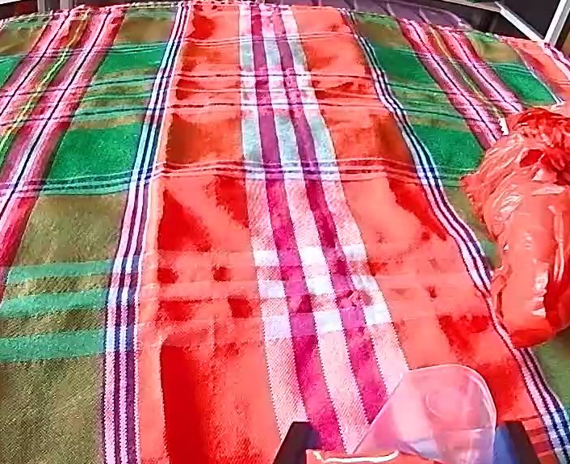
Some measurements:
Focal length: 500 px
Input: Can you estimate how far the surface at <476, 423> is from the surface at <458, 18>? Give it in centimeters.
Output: I get 128.3cm.
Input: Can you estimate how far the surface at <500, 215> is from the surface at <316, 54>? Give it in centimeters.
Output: I get 19.6cm.
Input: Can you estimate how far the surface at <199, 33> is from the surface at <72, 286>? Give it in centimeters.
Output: I get 24.1cm.
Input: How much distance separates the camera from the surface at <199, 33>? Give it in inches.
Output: Somewhere near 13.5in.
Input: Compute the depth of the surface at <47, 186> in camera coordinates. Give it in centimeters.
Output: I'd estimate 20.5cm.
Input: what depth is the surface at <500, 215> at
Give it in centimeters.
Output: Depth: 17.9cm.
